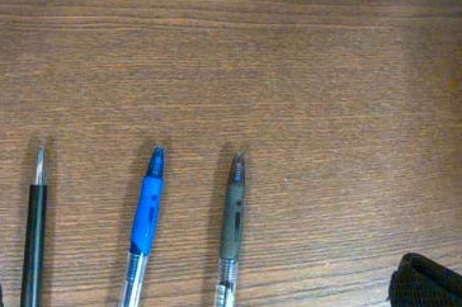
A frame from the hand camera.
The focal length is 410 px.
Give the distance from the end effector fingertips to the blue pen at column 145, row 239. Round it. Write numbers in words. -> Thirteen centimetres
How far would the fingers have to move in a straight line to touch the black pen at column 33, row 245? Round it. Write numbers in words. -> Fifteen centimetres
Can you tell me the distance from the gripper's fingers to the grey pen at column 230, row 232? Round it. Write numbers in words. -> Thirteen centimetres
